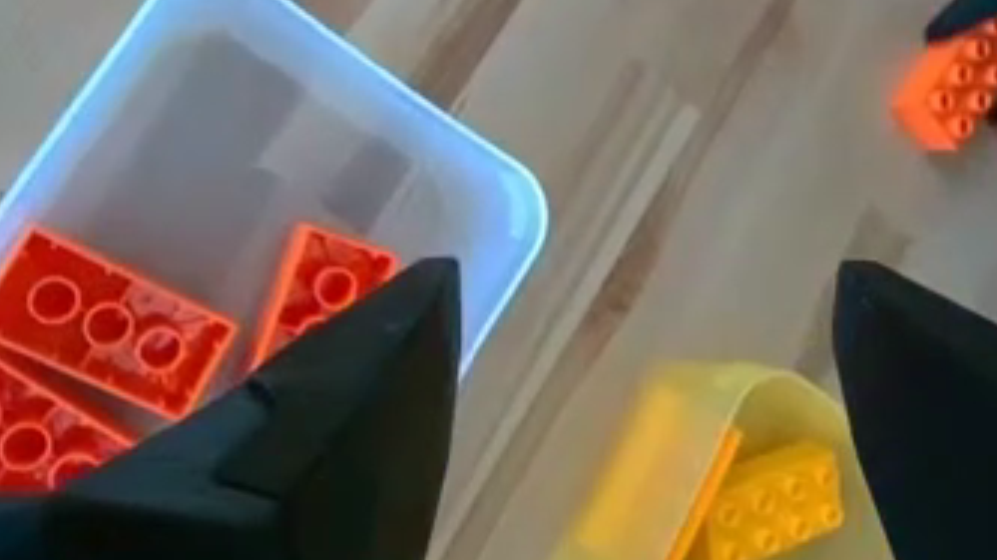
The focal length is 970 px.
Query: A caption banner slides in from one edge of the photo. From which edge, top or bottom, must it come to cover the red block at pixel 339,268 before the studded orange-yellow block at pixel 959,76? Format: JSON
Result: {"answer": "bottom"}
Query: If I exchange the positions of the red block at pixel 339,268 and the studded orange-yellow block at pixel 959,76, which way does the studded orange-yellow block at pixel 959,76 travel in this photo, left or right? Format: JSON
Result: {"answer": "left"}
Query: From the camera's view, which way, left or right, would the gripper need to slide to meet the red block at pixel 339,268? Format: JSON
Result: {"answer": "left"}
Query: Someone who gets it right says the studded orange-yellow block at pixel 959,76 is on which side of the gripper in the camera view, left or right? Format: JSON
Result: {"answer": "right"}
